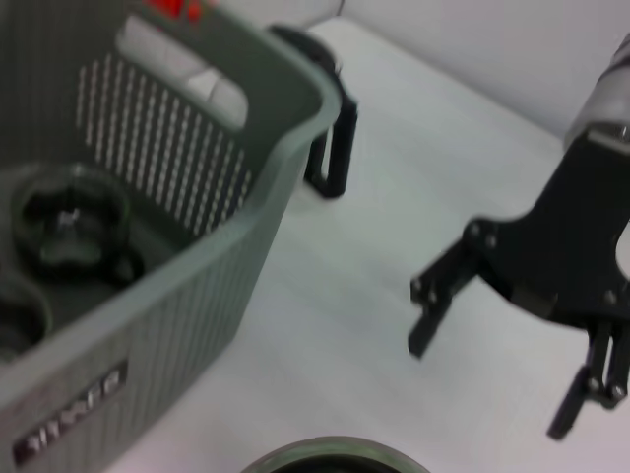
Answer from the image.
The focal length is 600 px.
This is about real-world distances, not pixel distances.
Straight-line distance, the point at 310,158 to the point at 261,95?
7.4 inches
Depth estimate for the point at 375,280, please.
20.1 inches
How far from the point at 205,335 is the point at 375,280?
7.9 inches
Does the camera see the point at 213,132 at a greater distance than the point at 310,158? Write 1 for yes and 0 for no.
0
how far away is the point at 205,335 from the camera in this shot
13.7 inches
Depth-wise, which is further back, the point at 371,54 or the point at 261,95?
The point at 371,54
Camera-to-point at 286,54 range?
13.2 inches
